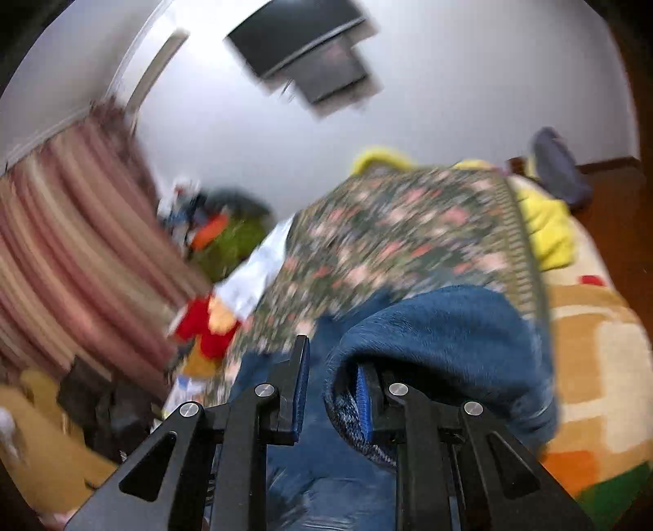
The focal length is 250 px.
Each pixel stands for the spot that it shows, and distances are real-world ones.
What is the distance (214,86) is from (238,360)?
1.736 metres

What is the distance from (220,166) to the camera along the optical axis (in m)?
1.667

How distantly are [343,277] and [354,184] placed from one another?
416 millimetres

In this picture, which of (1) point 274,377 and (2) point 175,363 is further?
(2) point 175,363

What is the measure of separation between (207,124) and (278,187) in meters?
0.761

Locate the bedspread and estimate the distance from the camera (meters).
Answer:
[408,228], 0.527 meters

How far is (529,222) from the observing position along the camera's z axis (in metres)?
0.360

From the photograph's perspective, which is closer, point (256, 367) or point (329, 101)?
point (256, 367)

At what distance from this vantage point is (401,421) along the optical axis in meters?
0.067

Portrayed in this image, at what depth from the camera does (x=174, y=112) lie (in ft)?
4.517

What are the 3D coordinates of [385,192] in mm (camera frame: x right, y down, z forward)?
(173, -254, 729)

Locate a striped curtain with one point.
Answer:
(73, 244)

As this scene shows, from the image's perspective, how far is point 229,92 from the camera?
1246 mm

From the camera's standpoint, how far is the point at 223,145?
1539 millimetres

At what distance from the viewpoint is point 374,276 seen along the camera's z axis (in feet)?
1.562

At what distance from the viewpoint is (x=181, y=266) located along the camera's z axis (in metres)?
1.731

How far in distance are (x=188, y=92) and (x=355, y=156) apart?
1351 mm

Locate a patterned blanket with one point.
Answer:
(591,347)

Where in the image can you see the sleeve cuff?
[441, 326]

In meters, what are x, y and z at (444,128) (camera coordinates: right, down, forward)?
(0.665, -0.850, 1.151)

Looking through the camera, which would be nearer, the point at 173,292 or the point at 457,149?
the point at 457,149
